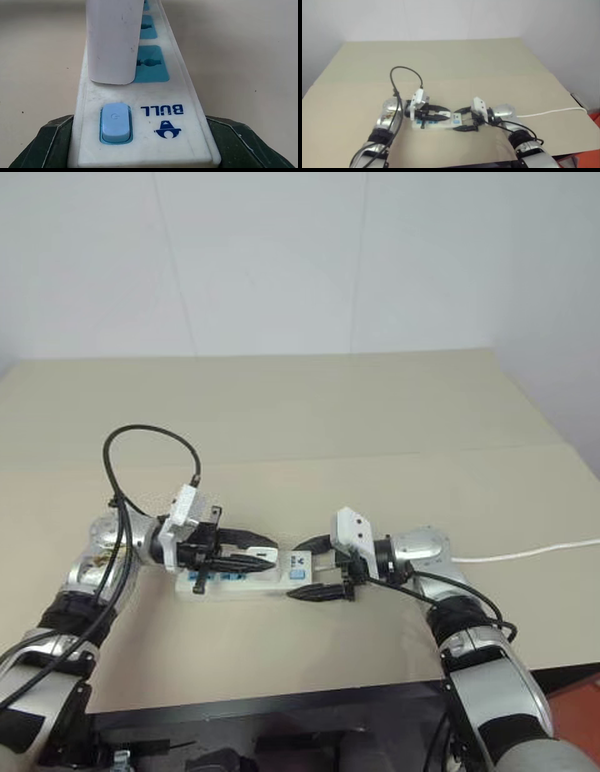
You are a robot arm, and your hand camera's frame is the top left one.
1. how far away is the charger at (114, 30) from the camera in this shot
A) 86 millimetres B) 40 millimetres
A
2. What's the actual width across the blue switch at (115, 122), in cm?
1.2 centimetres
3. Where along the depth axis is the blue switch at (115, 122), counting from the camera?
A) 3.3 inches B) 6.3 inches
A
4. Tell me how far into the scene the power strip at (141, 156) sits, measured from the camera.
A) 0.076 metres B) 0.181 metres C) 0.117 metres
A
